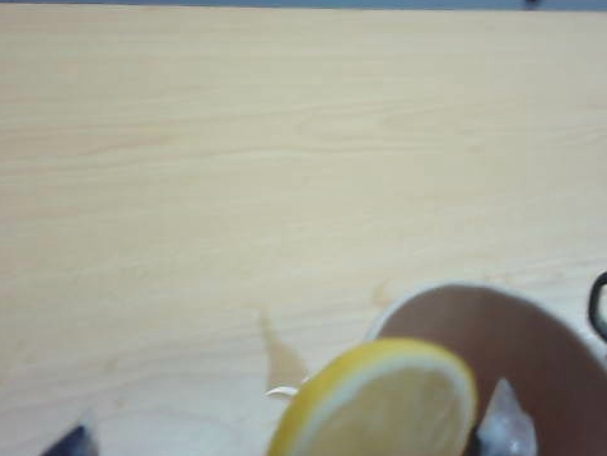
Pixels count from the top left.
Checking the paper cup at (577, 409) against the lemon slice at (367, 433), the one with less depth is the lemon slice.
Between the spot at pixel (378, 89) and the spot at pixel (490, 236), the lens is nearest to the spot at pixel (490, 236).
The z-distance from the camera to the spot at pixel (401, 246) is 32 cm.
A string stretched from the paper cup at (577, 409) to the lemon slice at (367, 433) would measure 8 cm.
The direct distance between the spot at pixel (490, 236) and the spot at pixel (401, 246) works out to 6 cm.
